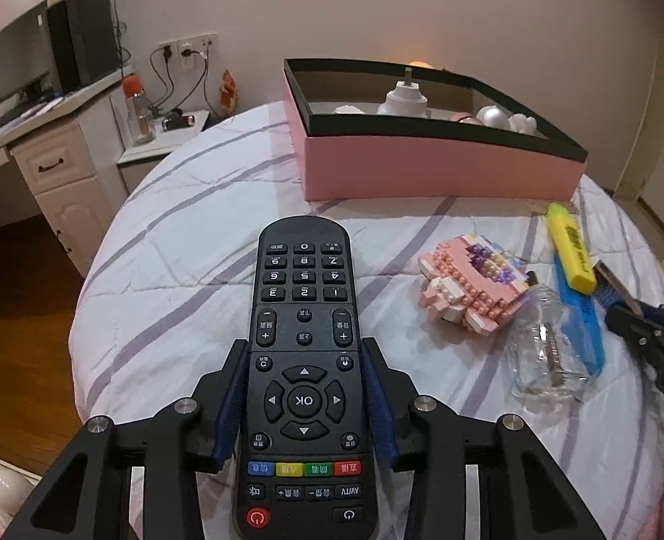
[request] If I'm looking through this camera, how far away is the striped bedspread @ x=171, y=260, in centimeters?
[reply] about 15 cm
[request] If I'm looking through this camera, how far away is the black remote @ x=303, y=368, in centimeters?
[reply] about 10 cm
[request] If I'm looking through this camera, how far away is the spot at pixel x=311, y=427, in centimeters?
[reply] about 9 cm
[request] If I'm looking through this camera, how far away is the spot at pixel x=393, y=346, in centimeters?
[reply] about 13 cm
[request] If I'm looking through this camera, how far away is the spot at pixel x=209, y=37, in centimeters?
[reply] about 87 cm
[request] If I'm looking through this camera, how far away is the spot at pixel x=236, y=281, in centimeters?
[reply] about 14 cm
